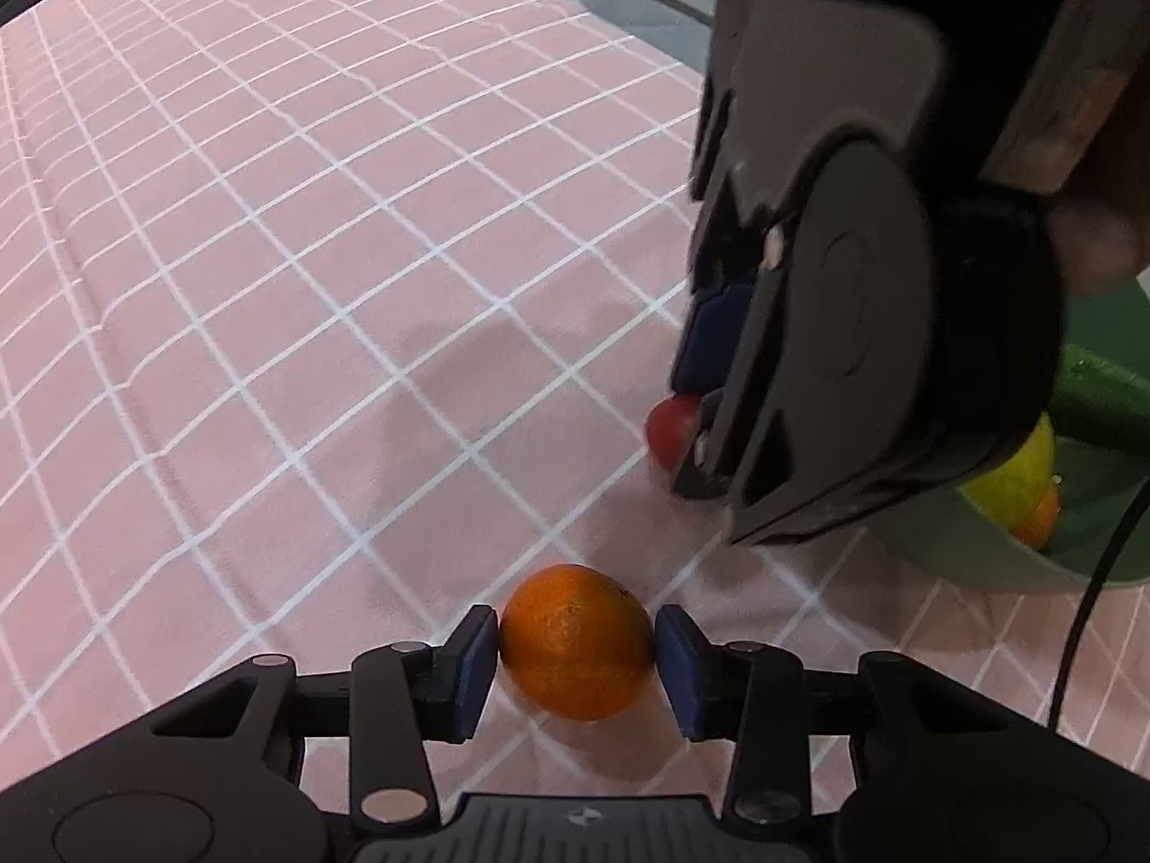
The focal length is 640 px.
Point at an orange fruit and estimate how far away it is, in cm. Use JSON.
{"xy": [1039, 520], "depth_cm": 18.7}
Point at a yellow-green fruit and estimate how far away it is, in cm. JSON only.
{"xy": [1014, 476], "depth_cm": 18.2}
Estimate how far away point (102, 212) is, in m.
0.23
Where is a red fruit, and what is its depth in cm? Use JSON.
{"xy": [673, 428], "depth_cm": 19.4}
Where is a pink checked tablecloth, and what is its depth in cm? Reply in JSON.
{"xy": [238, 285], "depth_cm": 22.0}
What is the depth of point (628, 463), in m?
0.21
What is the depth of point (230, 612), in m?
0.17
